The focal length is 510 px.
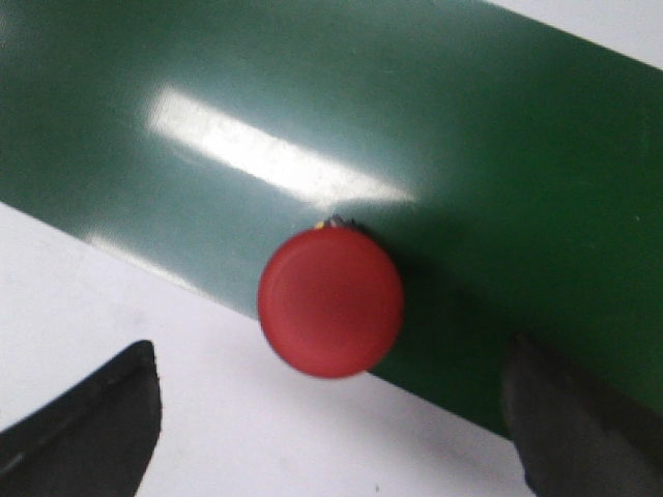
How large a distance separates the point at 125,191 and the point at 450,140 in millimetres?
133

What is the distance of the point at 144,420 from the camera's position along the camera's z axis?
0.339ft

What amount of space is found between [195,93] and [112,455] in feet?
0.503

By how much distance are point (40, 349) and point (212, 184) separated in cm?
16.7

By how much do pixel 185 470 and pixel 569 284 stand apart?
22.4 cm

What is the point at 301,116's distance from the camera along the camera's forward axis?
204mm

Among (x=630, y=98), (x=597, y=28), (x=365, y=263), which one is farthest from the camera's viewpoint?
(x=597, y=28)

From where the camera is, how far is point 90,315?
0.290 meters

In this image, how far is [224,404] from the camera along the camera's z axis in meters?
0.284

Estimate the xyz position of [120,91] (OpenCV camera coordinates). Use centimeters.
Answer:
(-8.6, -6.0, 21.2)

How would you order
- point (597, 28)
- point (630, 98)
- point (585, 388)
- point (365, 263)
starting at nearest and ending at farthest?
point (585, 388)
point (365, 263)
point (630, 98)
point (597, 28)

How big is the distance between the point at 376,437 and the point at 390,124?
0.554 feet

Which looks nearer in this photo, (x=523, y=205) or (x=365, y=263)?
(x=365, y=263)

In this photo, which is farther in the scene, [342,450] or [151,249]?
[342,450]

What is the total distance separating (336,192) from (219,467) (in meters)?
0.178

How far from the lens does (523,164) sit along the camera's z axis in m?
0.196

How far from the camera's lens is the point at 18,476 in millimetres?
65

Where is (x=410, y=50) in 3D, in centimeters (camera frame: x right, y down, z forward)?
(3.2, -7.2, 19.9)

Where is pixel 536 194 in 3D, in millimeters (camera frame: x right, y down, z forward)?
(79, -16, 196)

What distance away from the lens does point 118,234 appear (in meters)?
0.214

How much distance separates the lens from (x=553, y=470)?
94 mm

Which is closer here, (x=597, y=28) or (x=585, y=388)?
(x=585, y=388)

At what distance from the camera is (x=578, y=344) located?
196 millimetres
